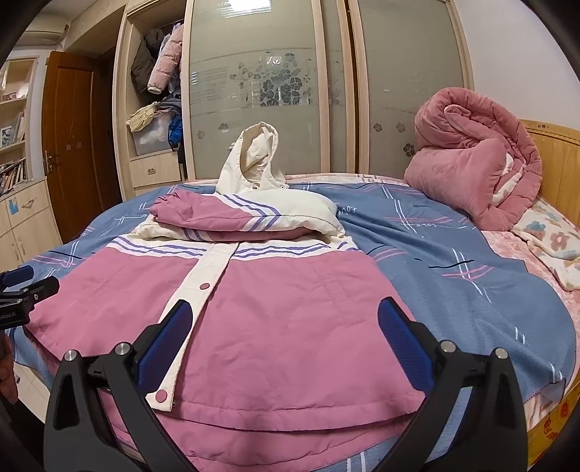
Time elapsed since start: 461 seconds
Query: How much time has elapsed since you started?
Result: 461 seconds
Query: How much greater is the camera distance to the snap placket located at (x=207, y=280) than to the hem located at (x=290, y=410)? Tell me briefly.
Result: by 0.158 meters
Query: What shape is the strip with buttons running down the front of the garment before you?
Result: Long, narrow and straight
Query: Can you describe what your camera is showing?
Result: A pink and cream hooded garment lies spread on a bed with blue bedding, with black grippers in the foreground and a wardrobe with frosted doors behind.
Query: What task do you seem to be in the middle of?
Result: Folding or spreading out clothing
